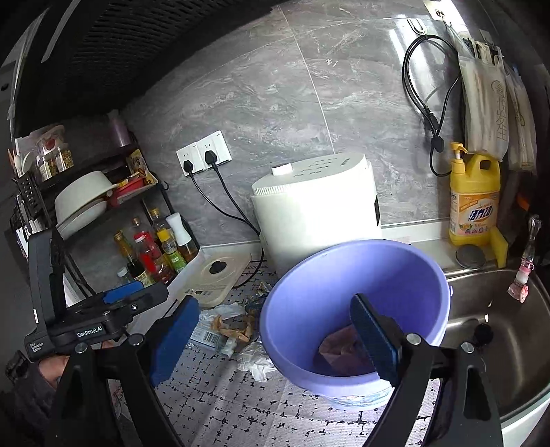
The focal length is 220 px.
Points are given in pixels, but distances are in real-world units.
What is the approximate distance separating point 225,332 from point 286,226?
225 millimetres

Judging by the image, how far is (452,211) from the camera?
36.9 cm

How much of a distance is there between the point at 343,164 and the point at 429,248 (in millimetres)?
334

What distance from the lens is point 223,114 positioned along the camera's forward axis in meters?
0.495

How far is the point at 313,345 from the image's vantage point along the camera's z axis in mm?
273

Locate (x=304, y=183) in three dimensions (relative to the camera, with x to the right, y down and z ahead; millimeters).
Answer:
(38, -54, 281)

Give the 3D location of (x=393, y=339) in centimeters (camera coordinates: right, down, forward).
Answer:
(4.8, 4.5, 6.7)

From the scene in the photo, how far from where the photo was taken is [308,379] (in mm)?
127

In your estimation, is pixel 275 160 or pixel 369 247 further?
pixel 275 160

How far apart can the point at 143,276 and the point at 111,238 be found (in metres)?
0.194

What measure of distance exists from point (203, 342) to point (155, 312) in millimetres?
251

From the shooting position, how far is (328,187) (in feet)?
0.890

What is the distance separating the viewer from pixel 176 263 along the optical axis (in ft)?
2.088

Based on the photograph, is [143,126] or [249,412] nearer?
[249,412]

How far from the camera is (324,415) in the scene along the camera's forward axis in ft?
0.650

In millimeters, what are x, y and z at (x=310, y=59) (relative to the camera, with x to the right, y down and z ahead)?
(79, -367, 373)

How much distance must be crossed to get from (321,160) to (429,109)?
287 mm

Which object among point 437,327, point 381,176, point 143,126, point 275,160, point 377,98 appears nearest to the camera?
point 437,327

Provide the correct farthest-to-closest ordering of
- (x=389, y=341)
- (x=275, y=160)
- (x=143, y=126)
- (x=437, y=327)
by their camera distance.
(x=143, y=126), (x=275, y=160), (x=437, y=327), (x=389, y=341)

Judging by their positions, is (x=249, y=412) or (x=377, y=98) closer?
(x=249, y=412)

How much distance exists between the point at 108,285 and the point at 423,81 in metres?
1.061

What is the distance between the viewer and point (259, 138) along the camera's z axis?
501 mm

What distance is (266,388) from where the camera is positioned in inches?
10.44
